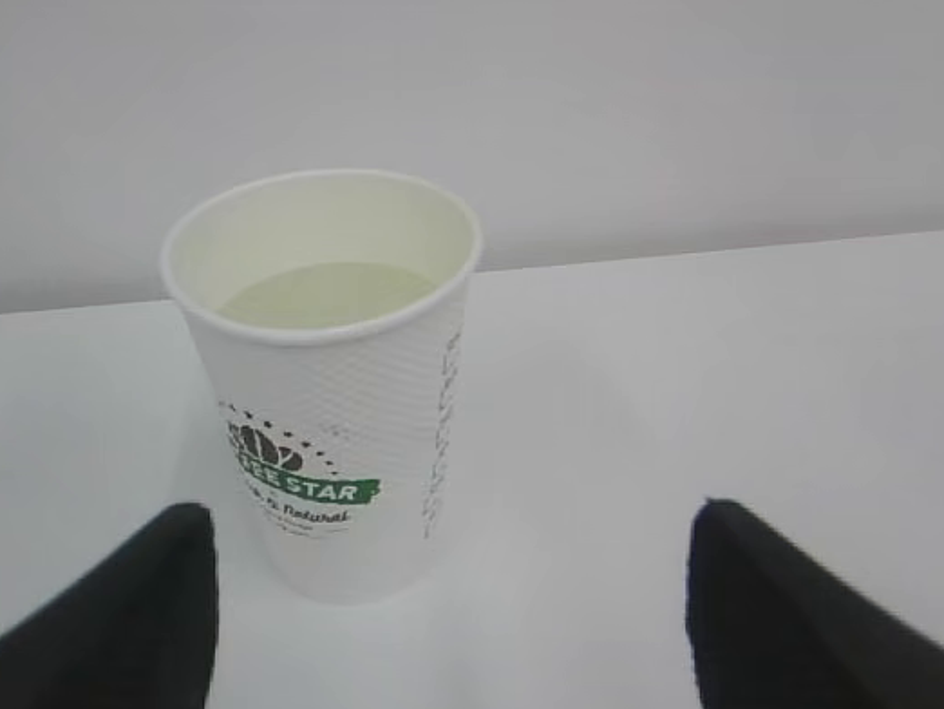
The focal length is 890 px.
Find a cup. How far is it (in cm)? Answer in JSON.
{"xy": [330, 402], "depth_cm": 21.5}
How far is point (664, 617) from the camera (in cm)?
27.2
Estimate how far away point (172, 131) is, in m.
0.383
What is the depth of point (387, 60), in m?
0.374
